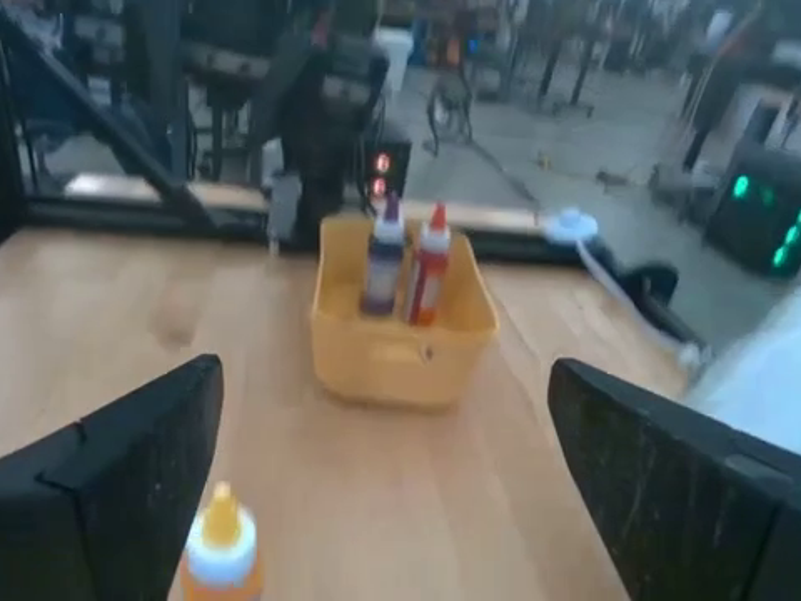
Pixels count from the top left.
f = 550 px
In this image, which way should the gripper move vertically to get closer to the yellow-orange dropper bottle at <219, 566>? Pick up or down.
A. up
B. down

B

So to get the yellow-orange dropper bottle at <219, 566> to the purple bottle at <386, 239>, are we moving it closer to the camera or farther from the camera?
A. farther
B. closer

A

Toward which side of the picture must the yellow-orange dropper bottle at <219, 566> be pushed to come into line with the gripper?
A. right
B. left

A

The yellow-orange dropper bottle at <219, 566> remains still. In the picture, must the purple bottle at <386, 239> travel down or up to get to it?
A. up
B. down

B

